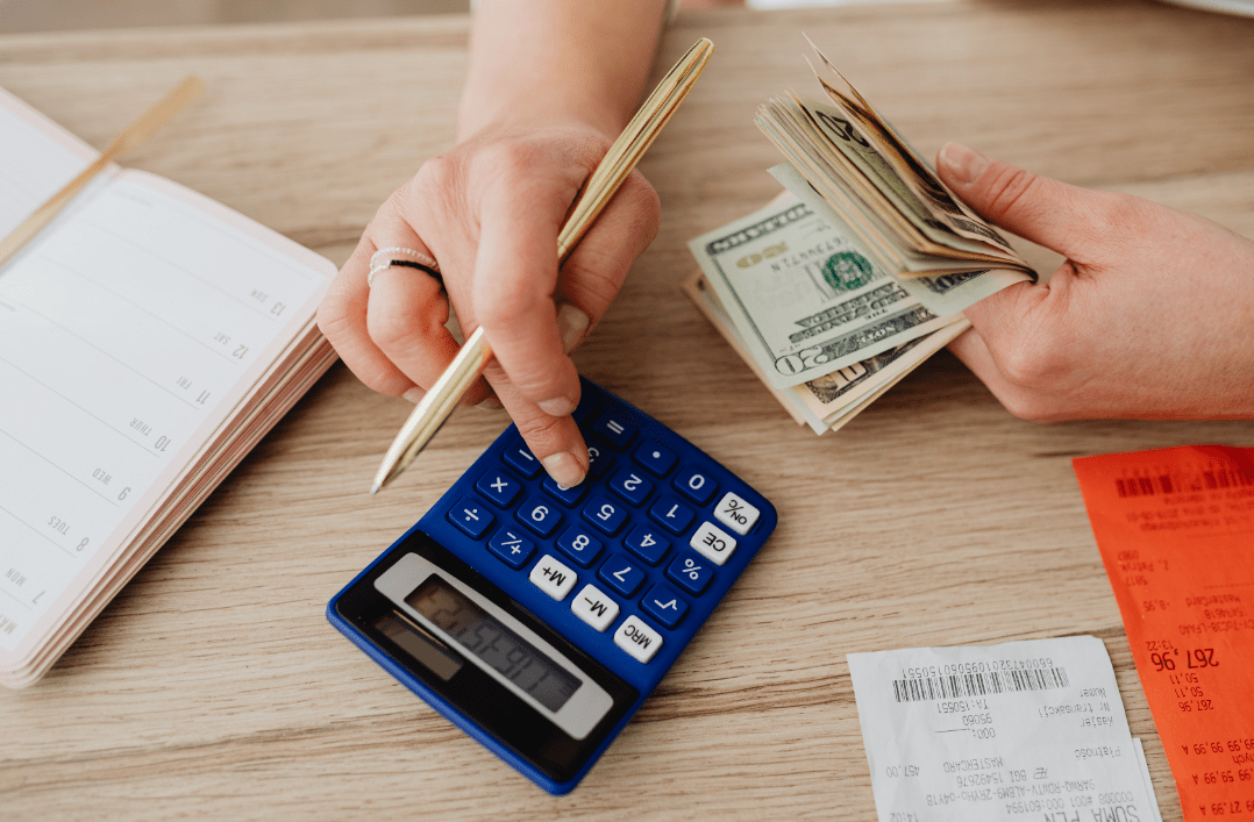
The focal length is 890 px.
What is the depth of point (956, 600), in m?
0.267
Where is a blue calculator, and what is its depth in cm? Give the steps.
Location: (557, 586)
Opposite edges: (406, 684), (729, 473)
Apparent span = √((729 - 406)² + (684 - 473)²) = 386 px
Physical span ≈ 11.2 cm
Depth = focal length × physical span / apparent span = 890 × 11.2 / 386 = 25.8 cm
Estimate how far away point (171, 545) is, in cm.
26.9
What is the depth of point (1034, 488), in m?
0.287
